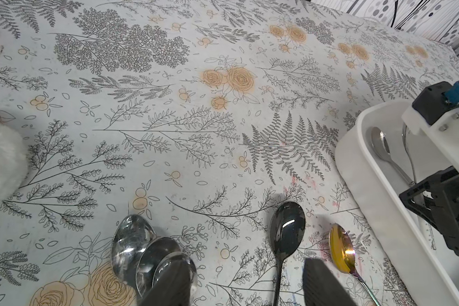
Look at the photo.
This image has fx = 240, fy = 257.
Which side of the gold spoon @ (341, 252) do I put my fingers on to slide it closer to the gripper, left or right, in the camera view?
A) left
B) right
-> B
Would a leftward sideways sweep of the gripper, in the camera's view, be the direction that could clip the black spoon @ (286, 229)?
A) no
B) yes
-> A
